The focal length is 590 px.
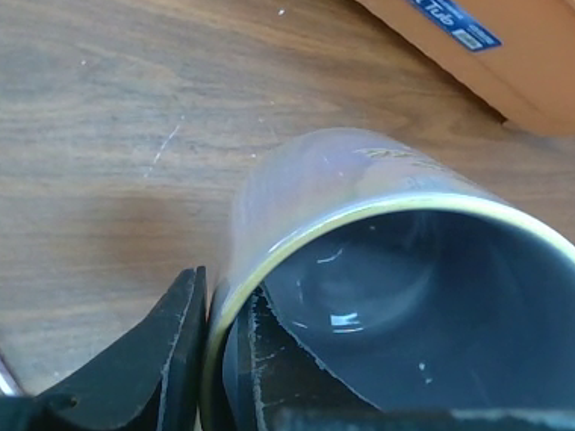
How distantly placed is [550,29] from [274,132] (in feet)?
0.559

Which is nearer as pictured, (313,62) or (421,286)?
(421,286)

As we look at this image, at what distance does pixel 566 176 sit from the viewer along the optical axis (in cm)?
50.9

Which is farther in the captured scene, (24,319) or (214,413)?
(24,319)

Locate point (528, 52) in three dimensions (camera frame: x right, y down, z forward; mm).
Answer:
(140, -95, 346)

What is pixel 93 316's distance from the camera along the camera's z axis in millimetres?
339

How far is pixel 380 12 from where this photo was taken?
38.4cm

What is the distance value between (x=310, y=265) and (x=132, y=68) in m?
0.193

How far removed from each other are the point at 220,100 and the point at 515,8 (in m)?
0.176

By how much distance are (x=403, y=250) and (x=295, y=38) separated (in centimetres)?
22.4

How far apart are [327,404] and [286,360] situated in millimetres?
17

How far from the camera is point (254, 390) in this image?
0.081 metres

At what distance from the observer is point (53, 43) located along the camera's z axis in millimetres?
324

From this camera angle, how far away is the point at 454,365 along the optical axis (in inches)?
6.93

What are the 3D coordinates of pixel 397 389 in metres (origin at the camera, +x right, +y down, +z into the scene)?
(0.033, 0.053, 0.184)

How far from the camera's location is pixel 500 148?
475 millimetres

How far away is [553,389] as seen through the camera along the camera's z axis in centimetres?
13.8

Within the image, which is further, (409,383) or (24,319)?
(24,319)

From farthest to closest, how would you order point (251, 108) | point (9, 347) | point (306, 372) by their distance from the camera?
point (251, 108) > point (9, 347) > point (306, 372)

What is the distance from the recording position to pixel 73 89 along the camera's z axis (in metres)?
0.330

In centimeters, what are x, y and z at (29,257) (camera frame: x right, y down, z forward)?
(-14.5, 2.4, 32.3)

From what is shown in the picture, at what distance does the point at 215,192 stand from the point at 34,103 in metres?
0.119

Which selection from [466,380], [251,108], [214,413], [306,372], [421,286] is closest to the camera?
[306,372]
